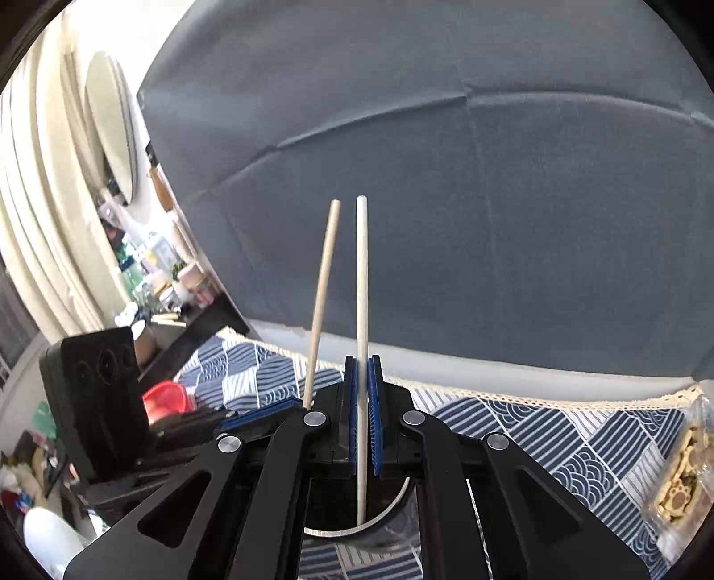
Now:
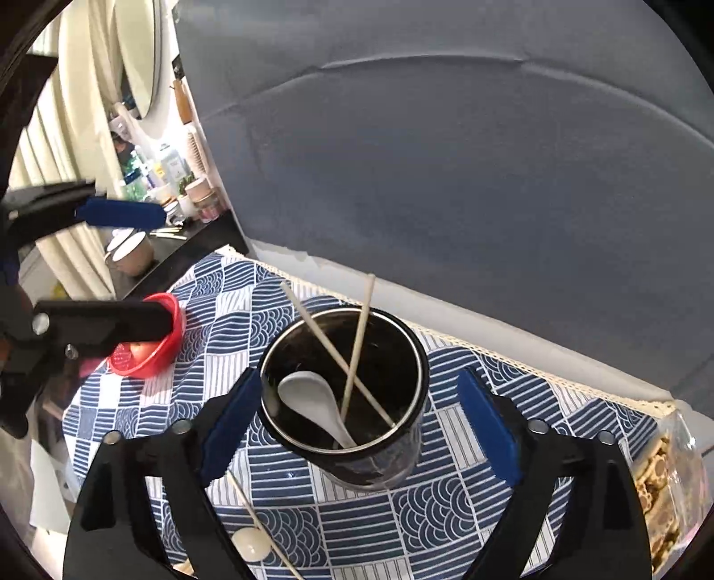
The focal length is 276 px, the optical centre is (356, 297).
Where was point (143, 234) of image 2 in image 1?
[144, 323]
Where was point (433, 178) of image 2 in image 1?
[404, 239]
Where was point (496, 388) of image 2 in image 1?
[508, 431]
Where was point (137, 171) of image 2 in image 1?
[130, 258]
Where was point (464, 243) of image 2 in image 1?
[449, 296]
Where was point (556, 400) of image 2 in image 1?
[573, 427]
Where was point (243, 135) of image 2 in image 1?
[221, 221]
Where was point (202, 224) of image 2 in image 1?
[200, 309]
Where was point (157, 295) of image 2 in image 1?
[164, 384]
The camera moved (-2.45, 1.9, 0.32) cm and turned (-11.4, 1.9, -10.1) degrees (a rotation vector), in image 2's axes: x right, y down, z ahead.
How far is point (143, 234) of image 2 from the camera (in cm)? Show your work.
Match in image 1: (144, 323)
Lens distortion: too large to triangulate
Depth by eye: about 47.1 cm
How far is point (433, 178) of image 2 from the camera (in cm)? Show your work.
Match in image 1: (404, 239)
Lens distortion: too large to triangulate
Depth by eye: about 25.9 cm
